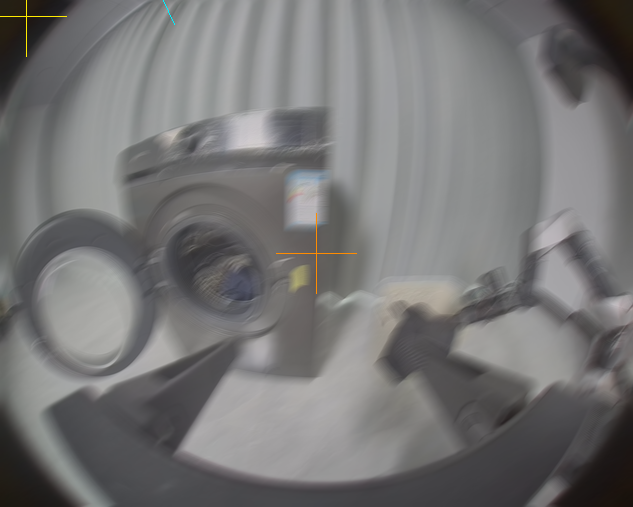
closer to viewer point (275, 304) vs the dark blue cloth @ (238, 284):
Point (275, 304)
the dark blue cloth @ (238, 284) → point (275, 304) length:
22 cm
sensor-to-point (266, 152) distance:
29 cm
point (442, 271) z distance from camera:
105 cm
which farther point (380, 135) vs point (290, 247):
Point (380, 135)
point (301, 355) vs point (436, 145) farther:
Point (436, 145)
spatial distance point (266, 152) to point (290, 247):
20 cm
